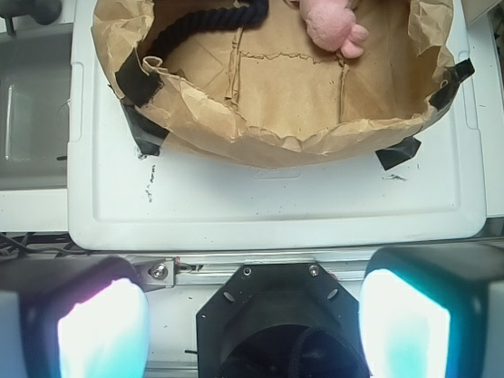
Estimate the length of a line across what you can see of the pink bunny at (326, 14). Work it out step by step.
Real span: about 4.5 cm
Opposite edges: (305, 26), (350, 1)
Span in pixels = sqrt((350 - 305)^2 + (26 - 1)^2) = 51 px
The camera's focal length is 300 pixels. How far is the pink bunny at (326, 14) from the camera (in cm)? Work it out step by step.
Distance from the camera = focal length * real span / span in pixels = 300 * 4.5 / 51 = 26.5 cm
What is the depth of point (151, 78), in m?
0.167
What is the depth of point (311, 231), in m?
0.284
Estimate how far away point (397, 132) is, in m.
0.167
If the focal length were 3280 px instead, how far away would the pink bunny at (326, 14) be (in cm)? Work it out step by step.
Distance from the camera = focal length * real span / span in pixels = 3280 * 4.5 / 51 = 289.4 cm
